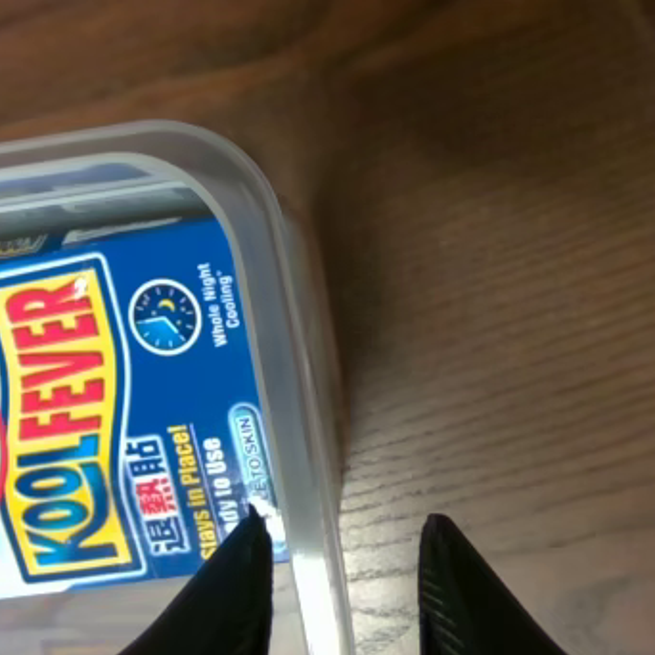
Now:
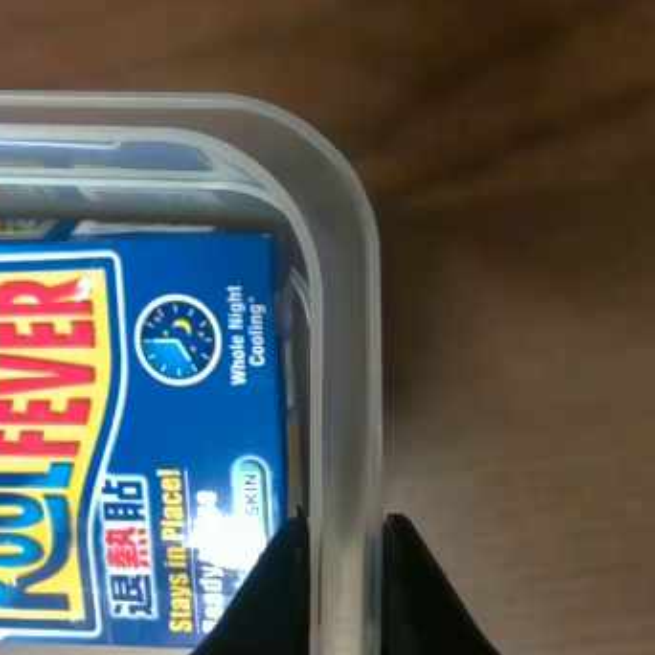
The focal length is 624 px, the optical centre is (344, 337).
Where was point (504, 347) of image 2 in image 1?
[455, 193]
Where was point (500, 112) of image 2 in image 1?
out of view
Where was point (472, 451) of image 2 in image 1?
[441, 293]
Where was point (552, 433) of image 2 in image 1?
[511, 266]
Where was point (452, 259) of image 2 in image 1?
[396, 119]
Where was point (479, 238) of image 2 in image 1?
[417, 95]
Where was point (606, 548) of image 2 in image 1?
[575, 364]
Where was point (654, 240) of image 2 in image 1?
[576, 70]
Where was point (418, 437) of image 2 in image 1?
[391, 289]
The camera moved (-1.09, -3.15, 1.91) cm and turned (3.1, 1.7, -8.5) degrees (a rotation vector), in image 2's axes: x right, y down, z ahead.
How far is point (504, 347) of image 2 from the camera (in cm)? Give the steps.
In image 1: (455, 193)
Lens distortion: small
Corrected for the turn = (455, 193) rotated by (-3.1, -1.7, 8.5) degrees = (452, 245)
Parallax in y = 245 - 347 = -102 px
Pixels from centre = 245 - 337 = -92 px
Depth = (focal length * move down - pixels from centre * move ahead) / parallax = (624 * (-3.15) - (-92) * 1.91) / (-102) = (-1965.6 - (-175.72)) / (-102) = -1789.88 / (-102) = 17.5 cm
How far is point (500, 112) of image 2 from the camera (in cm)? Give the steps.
In image 1: out of view, so can't triangulate
Estimated depth ~ 16.6 cm
